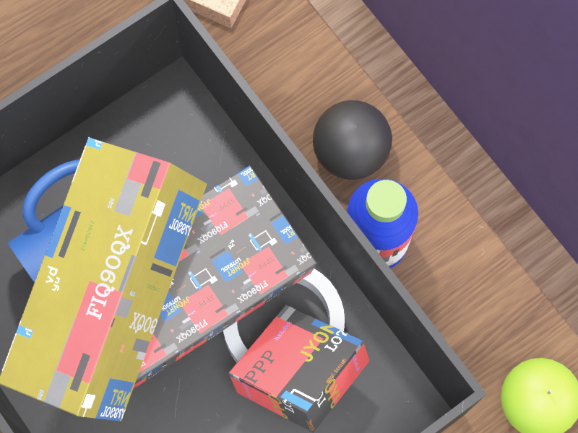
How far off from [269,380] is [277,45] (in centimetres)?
31.7

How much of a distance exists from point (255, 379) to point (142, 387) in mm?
114

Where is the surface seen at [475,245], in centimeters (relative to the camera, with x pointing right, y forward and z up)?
(15.8, 110.3, -2.5)

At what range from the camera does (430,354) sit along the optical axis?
1002mm

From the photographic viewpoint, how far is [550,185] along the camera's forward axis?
1942 mm

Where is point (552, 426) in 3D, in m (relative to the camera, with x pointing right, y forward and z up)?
(0.205, 1.014, -0.164)

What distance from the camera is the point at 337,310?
1.06m

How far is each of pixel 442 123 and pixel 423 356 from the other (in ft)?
3.68

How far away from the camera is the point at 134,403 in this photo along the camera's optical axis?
106.2 centimetres

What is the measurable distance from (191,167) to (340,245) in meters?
0.16

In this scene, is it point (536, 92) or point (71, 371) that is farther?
point (536, 92)

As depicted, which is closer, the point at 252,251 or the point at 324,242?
the point at 252,251

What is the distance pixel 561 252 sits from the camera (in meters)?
2.05

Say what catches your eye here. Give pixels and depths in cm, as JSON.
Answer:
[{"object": "ball", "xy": [352, 139], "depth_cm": 106.0}, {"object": "box", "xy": [102, 281], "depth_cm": 91.3}]

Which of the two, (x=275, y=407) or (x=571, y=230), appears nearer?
(x=275, y=407)

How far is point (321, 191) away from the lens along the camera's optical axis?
0.99 meters

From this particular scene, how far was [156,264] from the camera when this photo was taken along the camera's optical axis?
940mm

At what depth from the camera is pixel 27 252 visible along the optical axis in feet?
3.33
